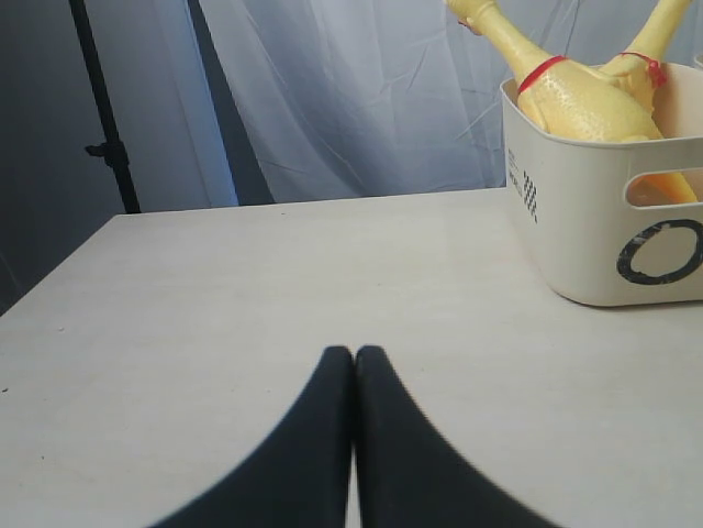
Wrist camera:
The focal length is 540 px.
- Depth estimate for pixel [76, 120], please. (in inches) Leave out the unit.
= 39.9
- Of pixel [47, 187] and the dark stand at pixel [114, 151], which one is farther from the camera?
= pixel [47, 187]
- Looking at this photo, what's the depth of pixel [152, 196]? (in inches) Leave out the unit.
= 45.2
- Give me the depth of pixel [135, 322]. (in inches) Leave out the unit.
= 20.0
